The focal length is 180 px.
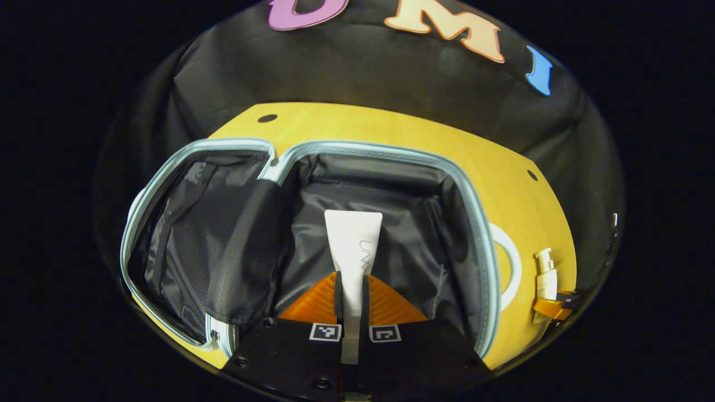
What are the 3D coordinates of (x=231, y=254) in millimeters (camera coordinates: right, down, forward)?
(-101, 45, 113)

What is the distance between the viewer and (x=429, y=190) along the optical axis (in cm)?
22.3

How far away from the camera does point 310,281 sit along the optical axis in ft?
0.54

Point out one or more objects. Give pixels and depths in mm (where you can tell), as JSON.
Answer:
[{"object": "flat white tube", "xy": [352, 240]}, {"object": "open suitcase", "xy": [385, 154], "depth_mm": 202}, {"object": "table", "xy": [502, 183], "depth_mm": 318}]

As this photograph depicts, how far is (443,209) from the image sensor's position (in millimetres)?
217

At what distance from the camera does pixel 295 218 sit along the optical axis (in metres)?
0.21

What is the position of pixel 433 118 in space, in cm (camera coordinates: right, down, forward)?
(23.6, -30.3, 45.4)

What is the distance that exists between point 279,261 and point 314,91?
519 millimetres

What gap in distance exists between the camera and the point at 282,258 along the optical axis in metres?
0.17

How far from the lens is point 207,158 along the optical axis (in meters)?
0.20

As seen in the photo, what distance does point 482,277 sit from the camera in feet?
0.42

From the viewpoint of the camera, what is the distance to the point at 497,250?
211 millimetres

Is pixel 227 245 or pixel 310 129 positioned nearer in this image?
pixel 227 245

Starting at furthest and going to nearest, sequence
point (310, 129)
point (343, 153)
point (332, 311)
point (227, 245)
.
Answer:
point (310, 129) > point (343, 153) > point (227, 245) > point (332, 311)

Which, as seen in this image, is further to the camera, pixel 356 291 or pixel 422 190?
pixel 422 190

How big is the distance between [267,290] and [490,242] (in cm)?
22.8

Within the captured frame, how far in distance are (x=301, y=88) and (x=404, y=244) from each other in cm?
54.4

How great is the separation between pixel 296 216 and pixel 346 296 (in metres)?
0.13
